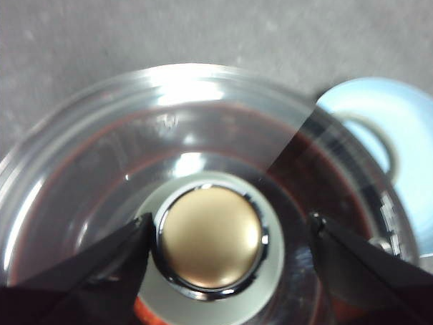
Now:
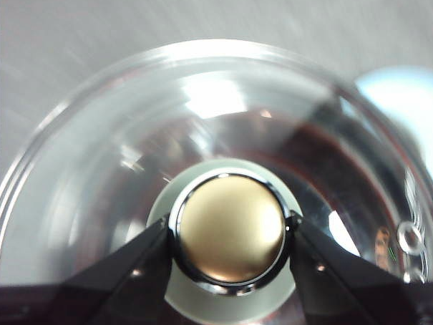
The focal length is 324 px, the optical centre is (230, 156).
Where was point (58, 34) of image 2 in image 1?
[6, 0]
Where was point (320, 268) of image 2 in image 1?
on the gripper
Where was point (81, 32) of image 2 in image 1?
[34, 0]
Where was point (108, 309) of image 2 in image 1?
on the gripper
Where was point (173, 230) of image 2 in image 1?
moved
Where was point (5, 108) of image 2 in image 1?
out of view
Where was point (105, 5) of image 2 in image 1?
out of view
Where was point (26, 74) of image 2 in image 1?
out of view
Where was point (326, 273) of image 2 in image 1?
on the gripper
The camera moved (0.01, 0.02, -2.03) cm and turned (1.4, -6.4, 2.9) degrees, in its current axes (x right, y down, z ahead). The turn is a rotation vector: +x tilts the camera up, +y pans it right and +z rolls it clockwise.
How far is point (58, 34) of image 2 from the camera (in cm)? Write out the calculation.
Same point in image 1: (6, 0)
Lens distortion: small
With the camera's turn undone = (6, 0) rotated by (-1.4, 6.4, -2.9) degrees = (51, 29)
Shift in x = 51 - 58 = -7 px, too small to triangulate
Depth by eye: about 44.4 cm
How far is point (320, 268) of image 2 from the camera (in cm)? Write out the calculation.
Same point in image 1: it moves with the camera, so can't triangulate
Depth by eye: about 9.2 cm
